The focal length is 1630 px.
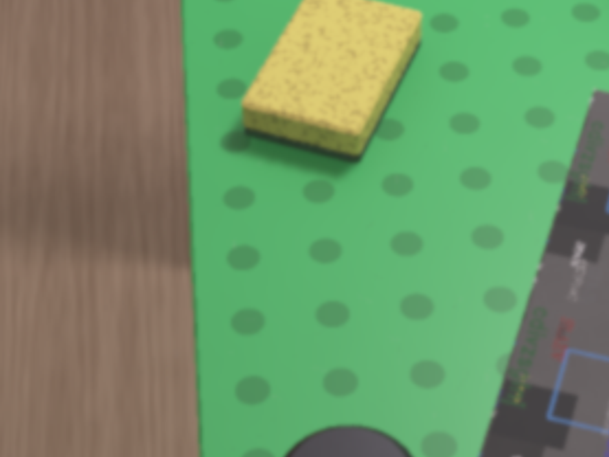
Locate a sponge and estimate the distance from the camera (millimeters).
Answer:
(333,75), 874 millimeters

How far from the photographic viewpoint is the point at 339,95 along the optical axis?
2.833 ft

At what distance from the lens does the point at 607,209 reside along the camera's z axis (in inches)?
15.88

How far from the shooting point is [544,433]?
0.360 m

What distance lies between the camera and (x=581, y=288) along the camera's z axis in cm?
38.7
